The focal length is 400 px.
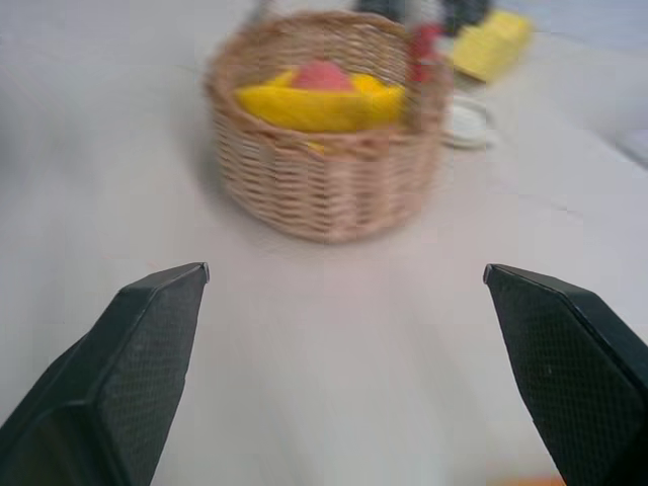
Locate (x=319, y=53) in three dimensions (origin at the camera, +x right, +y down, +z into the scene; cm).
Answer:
(0.1, -19.5, 40.8)

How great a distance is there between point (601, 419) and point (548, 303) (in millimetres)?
21

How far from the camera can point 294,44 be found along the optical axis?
38.9cm

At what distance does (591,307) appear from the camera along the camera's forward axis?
69 millimetres

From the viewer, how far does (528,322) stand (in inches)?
3.24

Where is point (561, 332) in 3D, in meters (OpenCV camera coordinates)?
(0.043, 0.016, 0.071)

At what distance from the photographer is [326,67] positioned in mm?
353

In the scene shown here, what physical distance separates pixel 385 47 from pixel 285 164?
0.710 ft

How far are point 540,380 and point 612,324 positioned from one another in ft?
0.061

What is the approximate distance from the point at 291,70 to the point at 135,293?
368 millimetres

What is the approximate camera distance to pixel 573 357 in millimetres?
67

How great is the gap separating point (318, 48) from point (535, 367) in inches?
15.65

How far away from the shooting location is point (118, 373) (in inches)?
2.30

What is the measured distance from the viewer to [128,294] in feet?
0.236

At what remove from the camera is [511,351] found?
0.293 ft

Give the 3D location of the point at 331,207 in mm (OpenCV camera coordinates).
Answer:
(10, -27, 299)

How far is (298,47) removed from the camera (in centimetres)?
39.3
